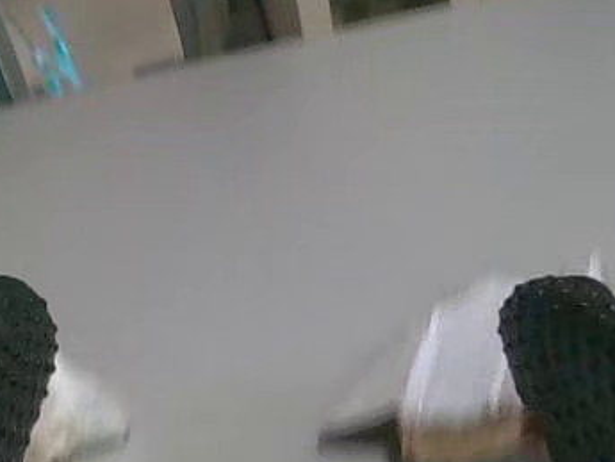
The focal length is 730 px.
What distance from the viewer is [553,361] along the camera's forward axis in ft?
0.313

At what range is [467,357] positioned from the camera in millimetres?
231

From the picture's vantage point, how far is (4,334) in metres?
0.085

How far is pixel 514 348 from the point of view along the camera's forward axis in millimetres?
106

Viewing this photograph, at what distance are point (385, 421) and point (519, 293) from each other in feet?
0.422

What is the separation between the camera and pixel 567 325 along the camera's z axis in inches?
3.65

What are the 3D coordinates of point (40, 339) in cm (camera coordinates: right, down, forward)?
(-3.6, 1.5, 9.5)

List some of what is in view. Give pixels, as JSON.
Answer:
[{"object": "wrapper", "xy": [483, 405]}]

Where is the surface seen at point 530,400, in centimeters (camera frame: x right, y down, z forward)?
(3.0, 2.3, 10.2)

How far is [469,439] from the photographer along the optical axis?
0.188 metres

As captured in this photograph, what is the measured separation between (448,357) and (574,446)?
144mm

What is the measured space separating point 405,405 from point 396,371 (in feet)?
0.057

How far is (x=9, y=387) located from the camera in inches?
3.32

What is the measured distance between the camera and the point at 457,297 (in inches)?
10.53
